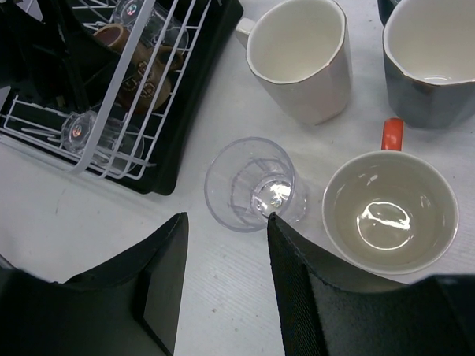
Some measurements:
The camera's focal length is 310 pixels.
Say right or left: where are the gripper jaws relative to the cream mug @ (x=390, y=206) in the photo? -> left
For alignment with the gripper, which side of the frame should the black tray @ (x=158, y=179) be shifted toward? -> right
Relative to the brown cup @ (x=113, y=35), is the gripper positioned on the left or the right in this image? -> right
I need the image direction: is the black tray @ (x=158, y=179) up or down from the brown cup in this shot? -> down
